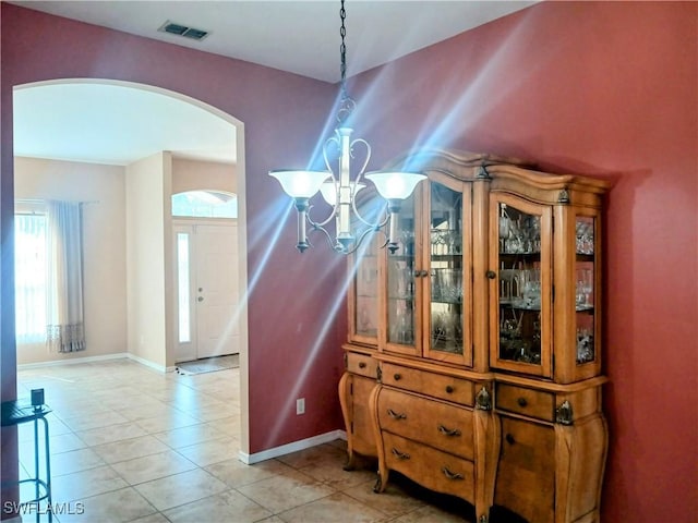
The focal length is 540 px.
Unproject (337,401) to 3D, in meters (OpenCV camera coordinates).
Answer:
(-0.09, 1.15, 4.44)

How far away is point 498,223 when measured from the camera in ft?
9.34

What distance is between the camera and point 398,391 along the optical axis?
3281mm

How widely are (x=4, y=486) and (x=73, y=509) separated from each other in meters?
0.48

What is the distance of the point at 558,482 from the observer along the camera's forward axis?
2.57 m

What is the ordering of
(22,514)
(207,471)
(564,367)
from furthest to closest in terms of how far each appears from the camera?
(207,471) → (22,514) → (564,367)

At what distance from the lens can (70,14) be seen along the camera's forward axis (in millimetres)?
3113

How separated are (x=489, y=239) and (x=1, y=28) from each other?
2.87 metres

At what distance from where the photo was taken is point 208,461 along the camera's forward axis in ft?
12.9

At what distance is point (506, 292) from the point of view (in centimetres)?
286

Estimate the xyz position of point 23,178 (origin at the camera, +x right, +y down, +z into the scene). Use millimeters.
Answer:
(-4402, -1128, 7336)

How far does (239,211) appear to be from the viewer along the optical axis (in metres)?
3.99

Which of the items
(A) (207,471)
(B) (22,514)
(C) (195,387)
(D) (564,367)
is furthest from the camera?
(C) (195,387)

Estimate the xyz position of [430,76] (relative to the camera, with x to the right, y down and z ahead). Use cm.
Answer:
(55, -126, 369)

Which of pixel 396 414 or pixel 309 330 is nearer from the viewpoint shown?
pixel 396 414

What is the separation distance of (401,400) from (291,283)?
4.47ft

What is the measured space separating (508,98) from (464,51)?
500 mm

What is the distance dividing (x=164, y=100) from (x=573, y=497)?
432 cm

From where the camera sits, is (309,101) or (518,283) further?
(309,101)

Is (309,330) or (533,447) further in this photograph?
(309,330)

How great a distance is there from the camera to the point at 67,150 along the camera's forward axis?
7023 millimetres

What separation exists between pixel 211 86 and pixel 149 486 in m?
2.71

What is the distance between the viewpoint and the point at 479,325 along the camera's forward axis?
2861 millimetres
